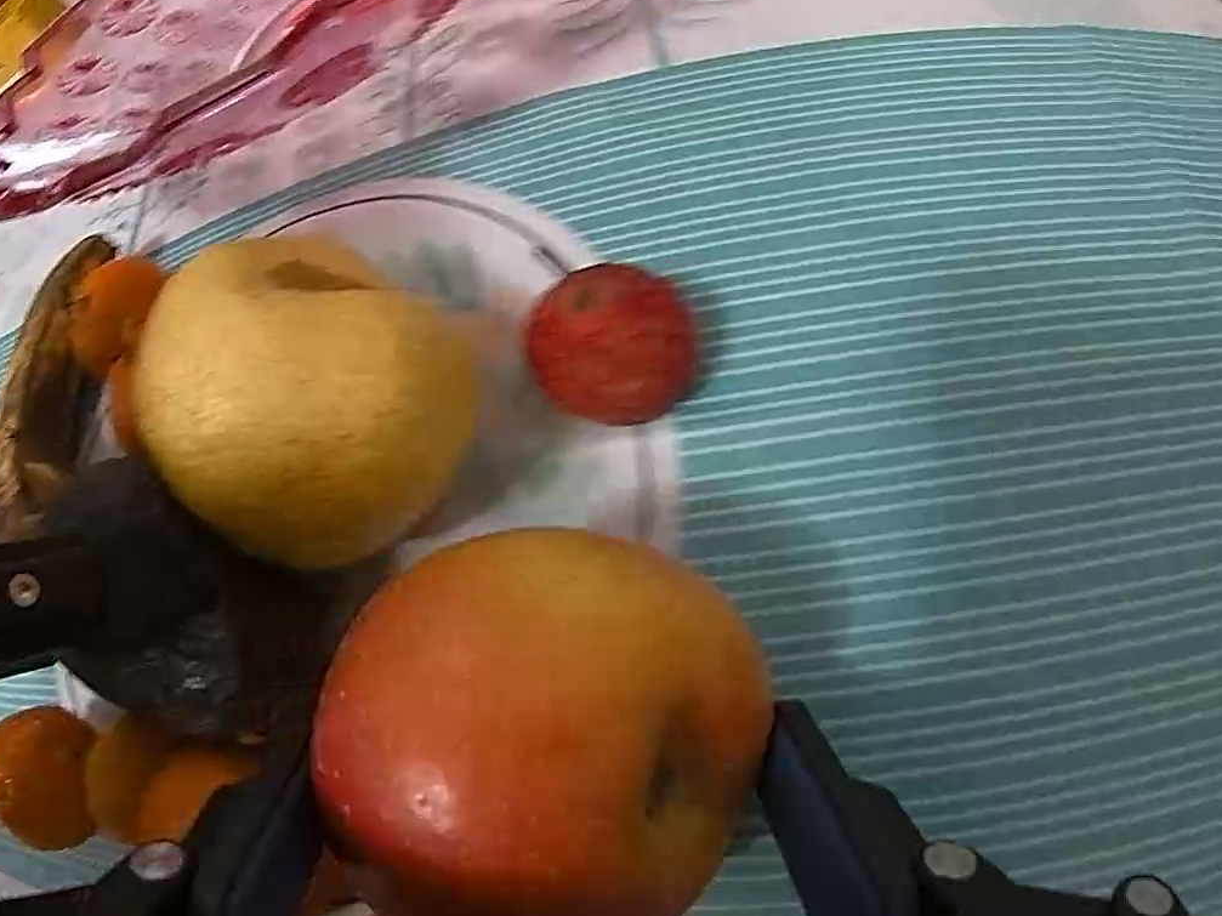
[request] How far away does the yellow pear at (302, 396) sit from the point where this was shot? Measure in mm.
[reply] 115 mm
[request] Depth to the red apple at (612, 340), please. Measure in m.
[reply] 0.136 m
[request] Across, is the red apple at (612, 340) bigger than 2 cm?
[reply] yes
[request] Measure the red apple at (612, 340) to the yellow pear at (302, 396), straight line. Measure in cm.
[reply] 5.7 cm
